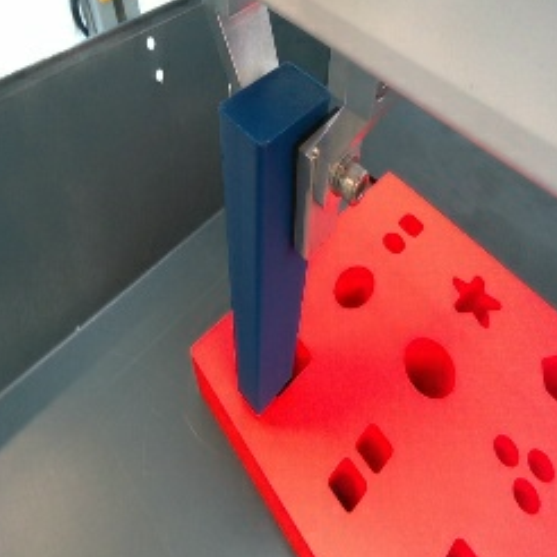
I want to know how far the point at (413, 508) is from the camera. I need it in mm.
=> 203 millimetres
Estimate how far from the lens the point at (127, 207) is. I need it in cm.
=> 30.5 centimetres
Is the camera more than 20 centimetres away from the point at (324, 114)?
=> nope
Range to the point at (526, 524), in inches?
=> 8.0 inches
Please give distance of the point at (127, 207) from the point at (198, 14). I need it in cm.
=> 13.9 centimetres
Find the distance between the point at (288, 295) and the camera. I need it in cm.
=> 16.6 centimetres
